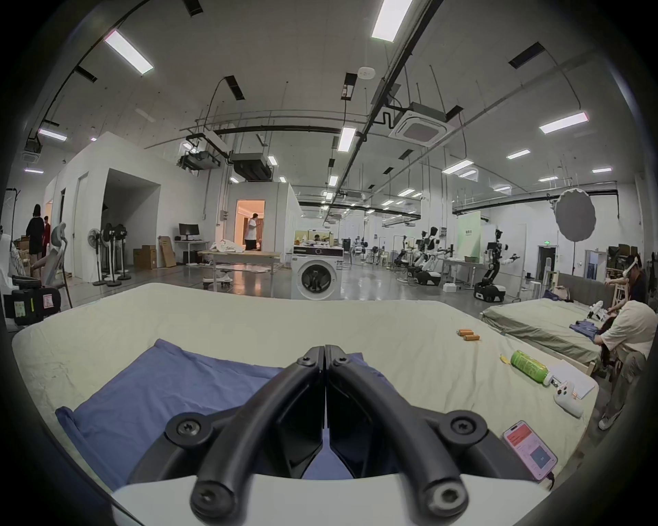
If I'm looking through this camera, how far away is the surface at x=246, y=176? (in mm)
5998 millimeters.
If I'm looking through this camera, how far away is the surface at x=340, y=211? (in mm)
8458 millimeters.
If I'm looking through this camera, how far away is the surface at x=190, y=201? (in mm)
5263 millimeters.
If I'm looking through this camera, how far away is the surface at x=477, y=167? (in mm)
6565 millimeters.
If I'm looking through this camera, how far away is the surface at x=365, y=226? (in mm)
8277 millimeters.
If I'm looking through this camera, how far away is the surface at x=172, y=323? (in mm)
560 millimeters.
